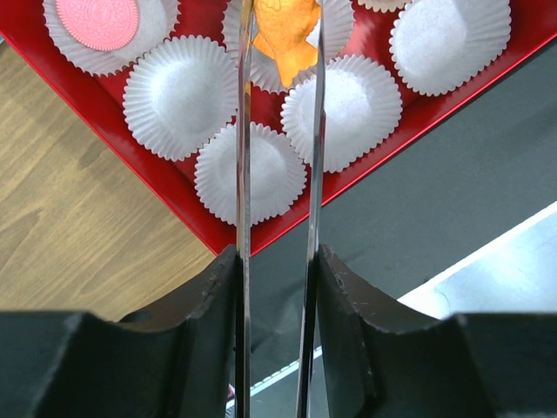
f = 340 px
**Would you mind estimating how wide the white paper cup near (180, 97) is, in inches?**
It measures about 3 in.

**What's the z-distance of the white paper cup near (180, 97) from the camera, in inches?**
The camera is 9 in from the white paper cup near (180, 97).

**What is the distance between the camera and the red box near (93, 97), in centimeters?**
Roughly 21 cm from the viewpoint.

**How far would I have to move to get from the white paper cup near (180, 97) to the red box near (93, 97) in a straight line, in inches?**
2 in or so.

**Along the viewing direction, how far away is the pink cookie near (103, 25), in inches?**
Roughly 8 in from the viewpoint.

